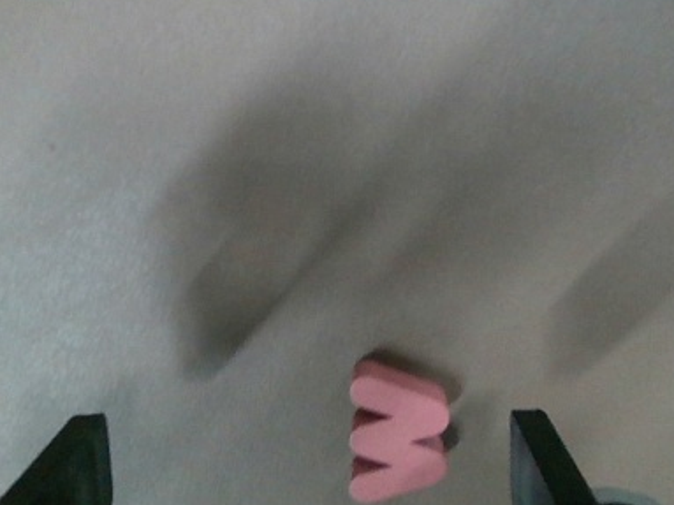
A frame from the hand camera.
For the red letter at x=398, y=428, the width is 2.3 cm.
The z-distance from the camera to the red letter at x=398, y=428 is 16.5 cm.
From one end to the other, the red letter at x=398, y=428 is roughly 3.3 cm.
